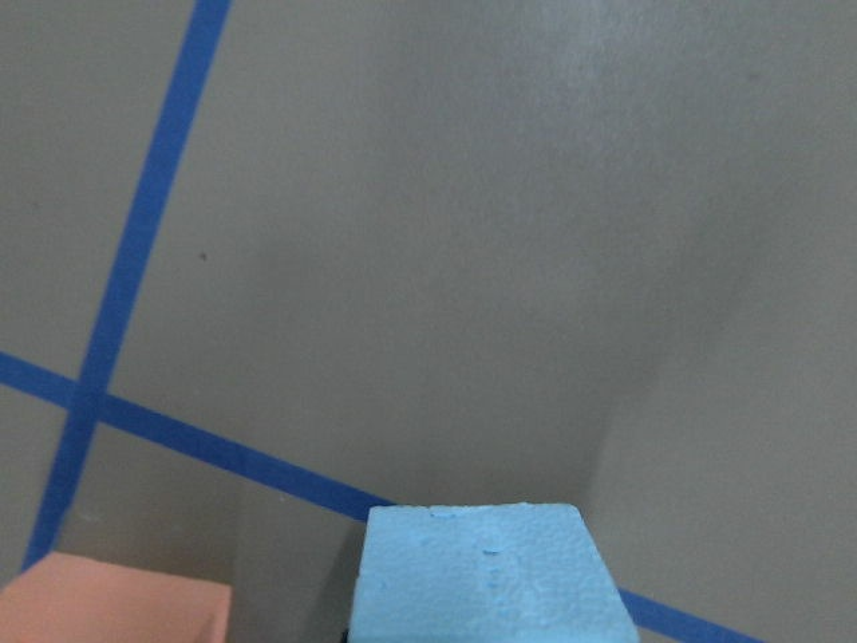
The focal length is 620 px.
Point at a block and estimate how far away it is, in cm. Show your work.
Location: (501, 572)
Edge pixels: (359, 573), (608, 573)
Size in the image = 608 - 359 = 249 px
Actual size ≈ 5.3 cm
Depth = focal length * actual size / size in the image = 620 * 5.3 / 249 = 13.2 cm
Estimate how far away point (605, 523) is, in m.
0.200
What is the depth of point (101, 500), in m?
0.203
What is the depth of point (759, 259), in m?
0.189
